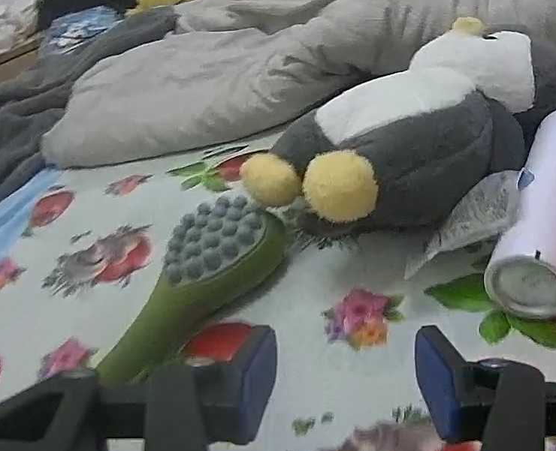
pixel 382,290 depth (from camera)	40.8 centimeters
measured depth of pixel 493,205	36.1 centimeters
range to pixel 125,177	66.4 centimeters
